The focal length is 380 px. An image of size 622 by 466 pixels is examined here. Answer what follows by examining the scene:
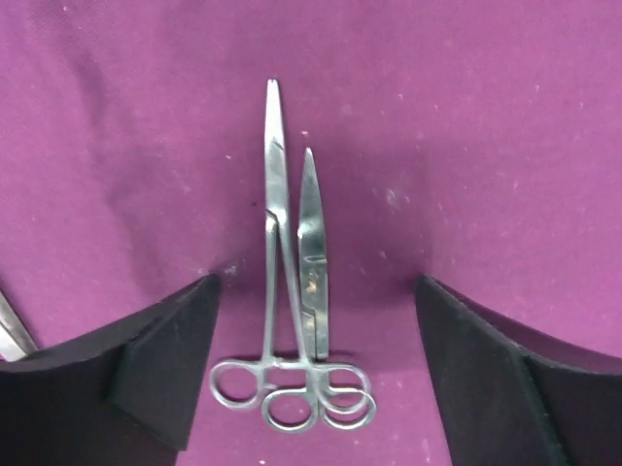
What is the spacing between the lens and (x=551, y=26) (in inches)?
4.53

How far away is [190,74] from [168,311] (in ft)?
0.235

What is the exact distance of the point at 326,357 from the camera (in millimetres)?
166

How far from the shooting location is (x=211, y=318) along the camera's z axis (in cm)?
14.1

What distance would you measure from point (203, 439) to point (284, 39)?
180 mm

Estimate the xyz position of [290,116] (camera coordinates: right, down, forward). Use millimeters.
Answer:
(-9, -39, 123)

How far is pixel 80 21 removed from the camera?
110 mm

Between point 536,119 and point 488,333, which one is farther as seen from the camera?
point 536,119

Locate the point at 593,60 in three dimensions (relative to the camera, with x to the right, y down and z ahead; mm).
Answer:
(87, -56, 119)

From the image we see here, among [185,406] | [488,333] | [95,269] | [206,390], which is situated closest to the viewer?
[488,333]

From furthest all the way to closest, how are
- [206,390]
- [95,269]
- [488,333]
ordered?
[206,390] → [95,269] → [488,333]

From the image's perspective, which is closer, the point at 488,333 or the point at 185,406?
the point at 488,333

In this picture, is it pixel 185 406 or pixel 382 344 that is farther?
pixel 382 344

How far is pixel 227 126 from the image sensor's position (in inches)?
4.87

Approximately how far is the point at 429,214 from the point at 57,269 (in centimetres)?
14.1

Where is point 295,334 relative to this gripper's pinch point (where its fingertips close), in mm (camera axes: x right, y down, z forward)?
(-8, 22, 10)

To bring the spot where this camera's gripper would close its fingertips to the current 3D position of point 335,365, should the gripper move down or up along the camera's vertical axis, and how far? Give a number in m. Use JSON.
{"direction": "down", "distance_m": 0.037}

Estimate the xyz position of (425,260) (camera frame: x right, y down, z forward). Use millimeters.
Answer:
(41, 8, 147)

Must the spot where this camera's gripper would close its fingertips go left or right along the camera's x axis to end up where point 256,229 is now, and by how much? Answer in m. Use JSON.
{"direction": "left", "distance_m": 0.021}

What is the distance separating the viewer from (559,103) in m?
0.124

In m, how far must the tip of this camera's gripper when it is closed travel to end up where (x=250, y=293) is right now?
0.026

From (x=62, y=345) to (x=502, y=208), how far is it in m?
0.140

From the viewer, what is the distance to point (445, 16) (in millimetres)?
113

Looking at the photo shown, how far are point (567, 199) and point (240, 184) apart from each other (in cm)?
11.8

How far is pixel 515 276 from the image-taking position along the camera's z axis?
152mm

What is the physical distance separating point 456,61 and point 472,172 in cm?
3.7

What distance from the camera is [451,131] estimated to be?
127 millimetres
